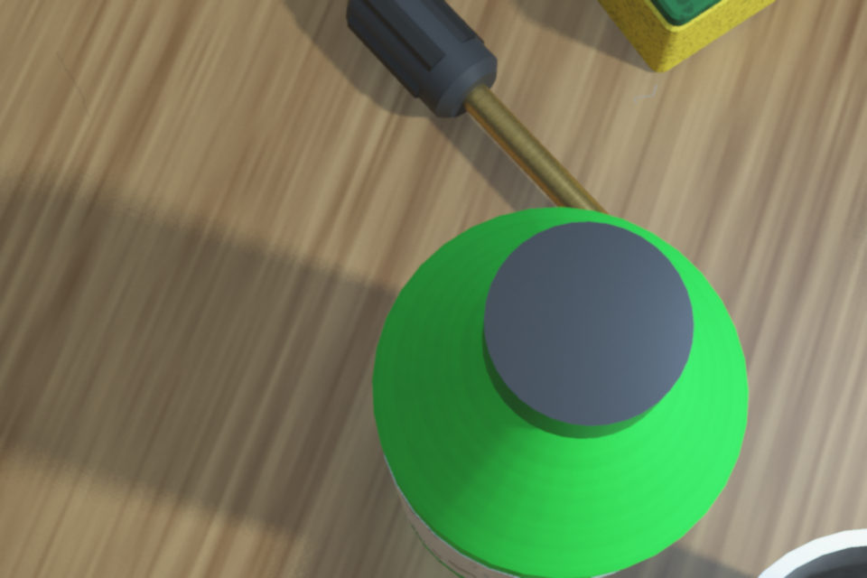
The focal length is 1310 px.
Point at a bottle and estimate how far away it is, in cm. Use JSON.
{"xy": [557, 396], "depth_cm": 18.5}
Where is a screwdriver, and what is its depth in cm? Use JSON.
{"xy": [457, 81], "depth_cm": 35.2}
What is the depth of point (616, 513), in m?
0.22
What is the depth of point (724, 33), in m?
0.38
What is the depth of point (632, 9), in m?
0.36
